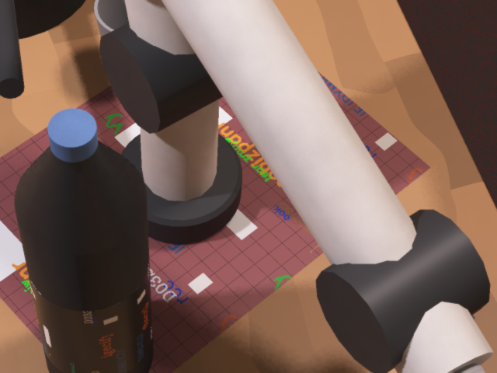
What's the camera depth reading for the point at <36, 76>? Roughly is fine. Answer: 46 inches
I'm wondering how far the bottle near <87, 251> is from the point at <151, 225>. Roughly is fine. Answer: 10 inches
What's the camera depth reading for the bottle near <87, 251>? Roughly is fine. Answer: 32 inches
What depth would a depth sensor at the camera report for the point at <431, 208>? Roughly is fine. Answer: 44 inches
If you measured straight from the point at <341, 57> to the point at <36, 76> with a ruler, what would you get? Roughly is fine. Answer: 12 inches
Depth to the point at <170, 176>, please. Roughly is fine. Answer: 41 inches
